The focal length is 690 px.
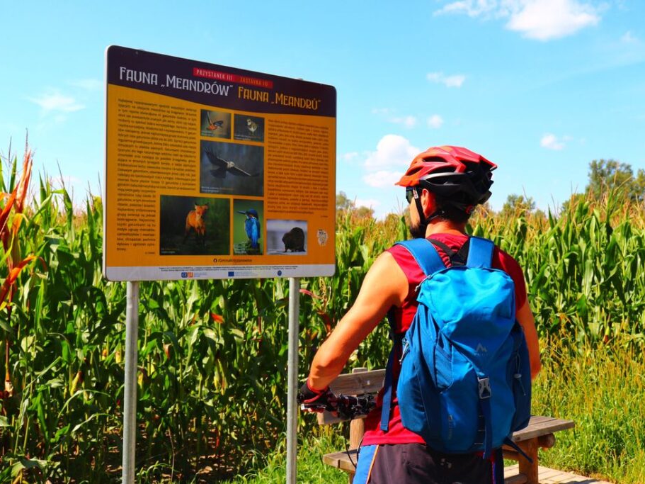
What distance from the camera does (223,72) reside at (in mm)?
3520

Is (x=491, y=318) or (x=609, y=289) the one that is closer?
(x=491, y=318)

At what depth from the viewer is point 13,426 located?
4531 millimetres

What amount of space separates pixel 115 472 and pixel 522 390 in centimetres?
389

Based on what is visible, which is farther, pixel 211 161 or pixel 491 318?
pixel 211 161

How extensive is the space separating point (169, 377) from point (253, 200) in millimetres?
2135

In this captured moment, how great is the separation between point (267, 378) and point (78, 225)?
2.24 m

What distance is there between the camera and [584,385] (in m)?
6.43

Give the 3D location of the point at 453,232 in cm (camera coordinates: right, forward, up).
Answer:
(45, 238, 3)

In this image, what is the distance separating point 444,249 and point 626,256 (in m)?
5.96

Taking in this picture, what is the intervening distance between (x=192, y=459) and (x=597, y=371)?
401cm

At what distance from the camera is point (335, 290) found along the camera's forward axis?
614cm

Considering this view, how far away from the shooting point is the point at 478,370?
2.15 metres

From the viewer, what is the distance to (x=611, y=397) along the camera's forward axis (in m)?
6.13

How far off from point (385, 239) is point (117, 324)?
3062 mm

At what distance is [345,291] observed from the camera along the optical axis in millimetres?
6232

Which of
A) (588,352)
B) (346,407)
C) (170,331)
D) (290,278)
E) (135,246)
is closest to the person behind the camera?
(346,407)

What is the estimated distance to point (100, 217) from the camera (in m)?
5.59

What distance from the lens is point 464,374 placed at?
2123 mm

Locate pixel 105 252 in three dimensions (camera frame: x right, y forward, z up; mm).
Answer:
(-966, 3101, -47)

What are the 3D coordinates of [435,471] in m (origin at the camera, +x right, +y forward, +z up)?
(0.36, 2.23, -0.74)

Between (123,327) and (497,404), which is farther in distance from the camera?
(123,327)

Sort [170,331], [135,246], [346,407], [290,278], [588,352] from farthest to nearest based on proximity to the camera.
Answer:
1. [588,352]
2. [170,331]
3. [290,278]
4. [135,246]
5. [346,407]
